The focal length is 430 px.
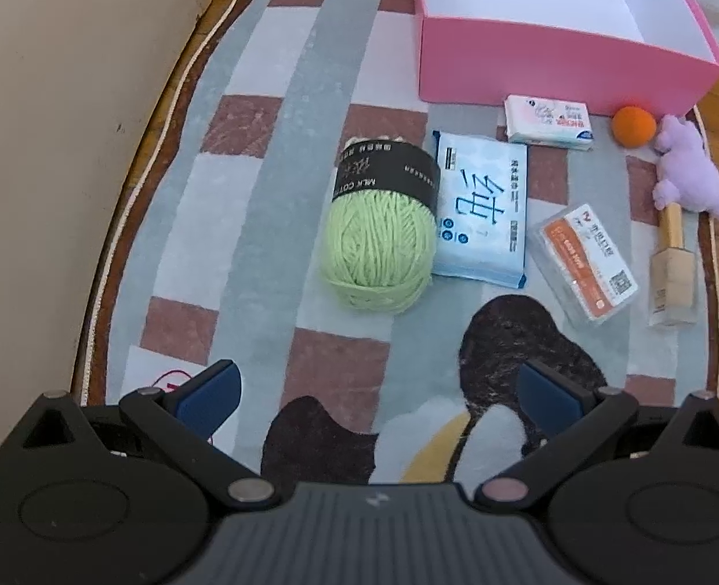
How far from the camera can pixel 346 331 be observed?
315 millimetres

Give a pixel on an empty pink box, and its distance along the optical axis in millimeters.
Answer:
(555, 54), 273 millimeters

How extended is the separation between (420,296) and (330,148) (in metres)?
0.146

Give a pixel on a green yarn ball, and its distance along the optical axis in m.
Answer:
(378, 239), 0.276 m

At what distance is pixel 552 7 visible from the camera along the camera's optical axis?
368mm

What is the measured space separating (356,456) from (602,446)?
245 mm

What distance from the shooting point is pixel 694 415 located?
6.8cm

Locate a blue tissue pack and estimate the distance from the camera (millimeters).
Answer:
(480, 210), 316 millimeters

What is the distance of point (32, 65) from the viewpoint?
0.674 feet

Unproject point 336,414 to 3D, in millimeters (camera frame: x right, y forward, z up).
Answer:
(-17, 301, -87)

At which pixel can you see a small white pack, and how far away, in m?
[547,121], 0.325 m

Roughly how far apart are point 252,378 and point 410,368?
0.381ft

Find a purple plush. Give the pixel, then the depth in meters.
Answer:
(687,170), 0.293 meters

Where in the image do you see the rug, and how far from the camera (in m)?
(266, 137), 0.357 m

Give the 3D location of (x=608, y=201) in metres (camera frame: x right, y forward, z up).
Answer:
(0.218, 0.327, 0.077)

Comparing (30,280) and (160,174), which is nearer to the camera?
(30,280)

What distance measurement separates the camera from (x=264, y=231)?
1.102ft

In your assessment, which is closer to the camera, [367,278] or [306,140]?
[367,278]

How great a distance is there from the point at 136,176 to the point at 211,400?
32.7 centimetres

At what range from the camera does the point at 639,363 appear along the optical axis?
29.6 cm

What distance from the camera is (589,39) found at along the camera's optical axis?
0.249 meters

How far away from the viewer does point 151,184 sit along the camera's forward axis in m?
0.354

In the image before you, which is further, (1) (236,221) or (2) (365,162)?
(1) (236,221)
